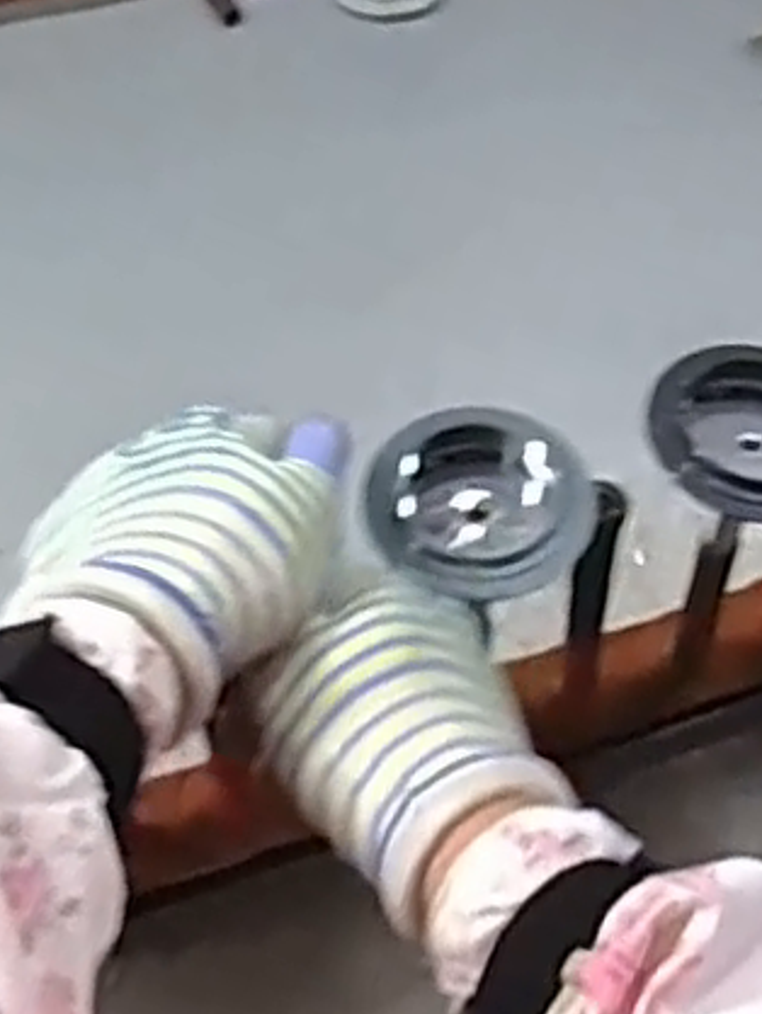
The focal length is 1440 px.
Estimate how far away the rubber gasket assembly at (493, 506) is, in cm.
50.7
